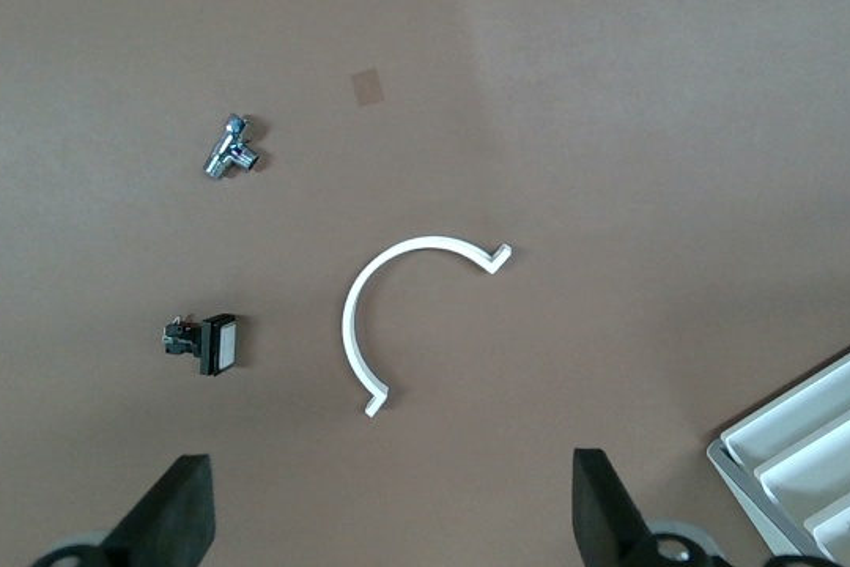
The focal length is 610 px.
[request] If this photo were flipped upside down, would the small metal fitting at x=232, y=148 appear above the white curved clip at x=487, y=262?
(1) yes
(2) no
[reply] 2
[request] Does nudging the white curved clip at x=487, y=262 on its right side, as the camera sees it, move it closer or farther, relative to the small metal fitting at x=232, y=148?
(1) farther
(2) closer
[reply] 2
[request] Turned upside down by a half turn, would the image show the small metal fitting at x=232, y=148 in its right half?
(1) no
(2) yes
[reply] 2
